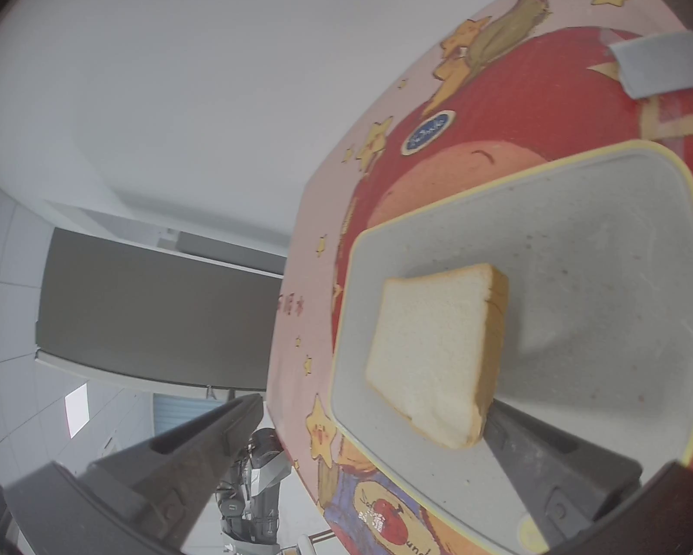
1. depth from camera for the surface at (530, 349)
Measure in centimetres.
Approximately 7.6cm.
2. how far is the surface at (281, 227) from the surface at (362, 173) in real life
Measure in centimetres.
roughly 71.9cm
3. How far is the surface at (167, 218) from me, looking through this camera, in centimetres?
The camera is 96.2cm from the surface at (167, 218).
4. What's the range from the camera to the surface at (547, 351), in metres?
0.069m.
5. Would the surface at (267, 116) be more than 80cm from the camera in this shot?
No
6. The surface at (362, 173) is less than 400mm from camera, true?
Yes
